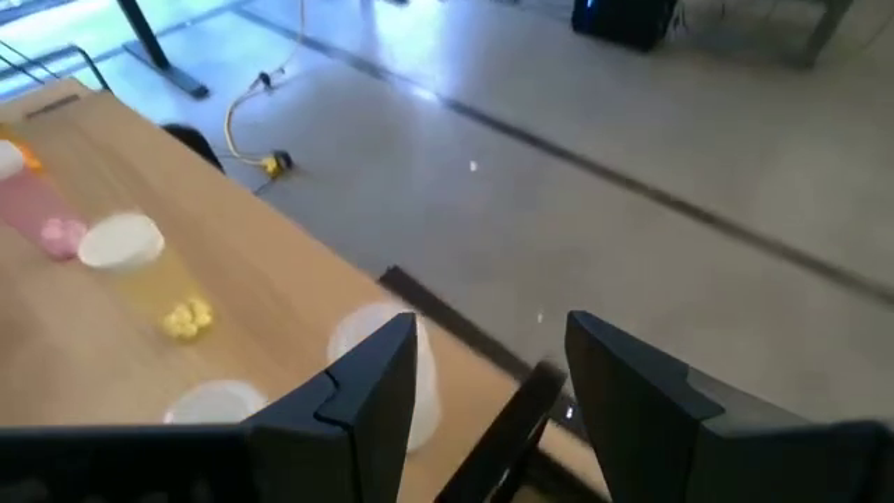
From the wrist camera's view, on which side of the gripper, right or left, could another object sit while sharing the pink bottle at pixel (35,211)'s side?
Answer: left
Suppose the pale yellow bottle at pixel (122,250) gets bumped leftward in the photo. Does that move it toward the centre?
Answer: no
Panning which way, right or left, would carry the pale yellow bottle at pixel (122,250) out of view before it ever reaches the centre?
Answer: right
